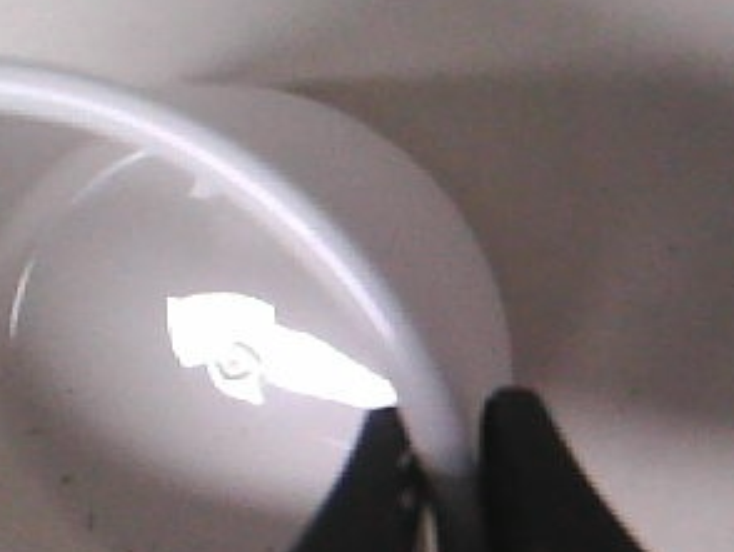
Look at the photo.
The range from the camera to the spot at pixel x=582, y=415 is 0.189 meters.
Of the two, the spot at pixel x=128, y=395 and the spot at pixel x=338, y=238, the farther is the spot at pixel x=128, y=395.
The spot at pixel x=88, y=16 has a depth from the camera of 0.196 meters.
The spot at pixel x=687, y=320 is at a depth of 0.184 meters.
